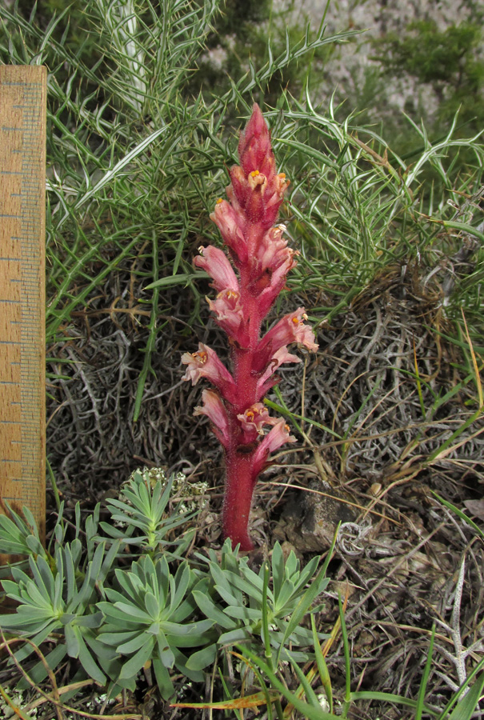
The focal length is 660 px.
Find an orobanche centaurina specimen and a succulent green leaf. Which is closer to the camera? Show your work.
Orobanche centaurina specimen: pixel (246, 322), depth ≈ 34.4 cm
Succulent green leaf: pixel (213, 610), depth ≈ 30.1 cm
Comparison: 30.1 < 34.4
Closer: succulent green leaf
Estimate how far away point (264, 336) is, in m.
0.36
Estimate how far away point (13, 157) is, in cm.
36.5
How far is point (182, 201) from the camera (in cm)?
47.5
